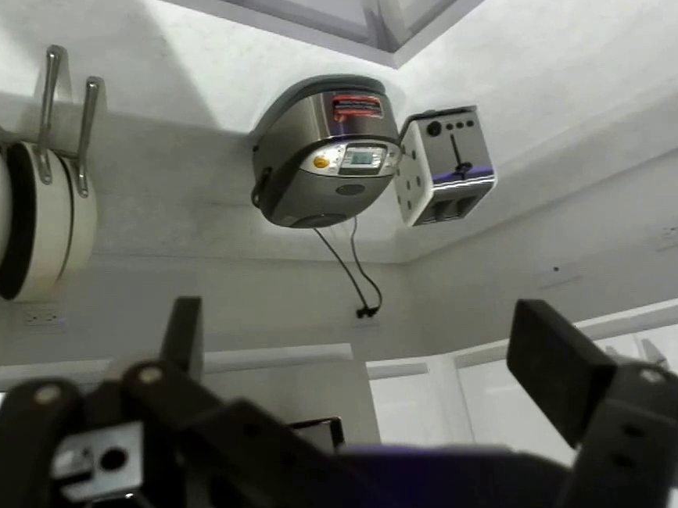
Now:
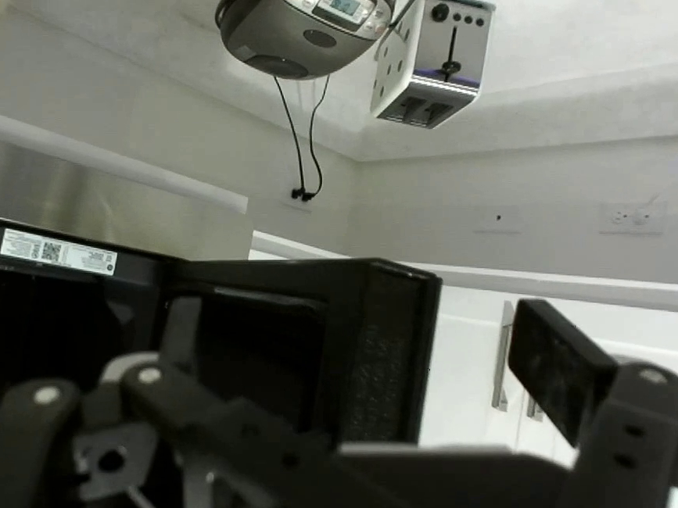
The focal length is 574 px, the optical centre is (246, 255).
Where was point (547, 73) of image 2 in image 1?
[541, 135]
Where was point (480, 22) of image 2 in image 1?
[470, 123]
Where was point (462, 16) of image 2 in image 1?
[453, 124]
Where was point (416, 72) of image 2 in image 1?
[435, 181]
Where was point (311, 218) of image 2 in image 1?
[382, 329]
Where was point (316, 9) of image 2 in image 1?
[341, 170]
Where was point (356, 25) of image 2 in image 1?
[377, 169]
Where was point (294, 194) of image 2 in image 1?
[359, 314]
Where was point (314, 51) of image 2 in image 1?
[348, 200]
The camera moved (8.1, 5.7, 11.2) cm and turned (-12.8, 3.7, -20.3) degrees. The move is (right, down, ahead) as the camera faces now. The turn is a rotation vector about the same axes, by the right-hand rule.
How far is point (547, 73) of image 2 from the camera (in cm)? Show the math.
Same point in image 1: (541, 135)
Lens distortion: small
Corrected for the turn = (541, 135) rotated by (12.8, -3.7, 20.3) degrees = (556, 111)
Parallax in y = 111 − 73 = 38 px
Pixels from centre = 111 − 255 = -144 px
Depth = (focal length × move down − pixels from centre × move ahead) ÷ parallax = (574 × 5.7 − (-144) × 11.2) ÷ 38 = (3271.8 − (-1612.8)) ÷ 38 = 4884.6 ÷ 38 = 128.5 cm
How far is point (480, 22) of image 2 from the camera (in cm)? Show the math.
Same point in image 1: (470, 123)
Lens distortion: small
Corrected for the turn = (470, 123) rotated by (12.8, -3.7, 20.3) degrees = (497, 73)
Parallax in y = 73 − 22 = 51 px
Pixels from centre = 73 − 255 = -182 px
Depth = (focal length × move down − pixels from centre × move ahead) ÷ parallax = (574 × 5.7 − (-182) × 11.2) ÷ 51 = (3271.8 − (-2038.4)) ÷ 51 = 5310.2 ÷ 51 = 104.1 cm
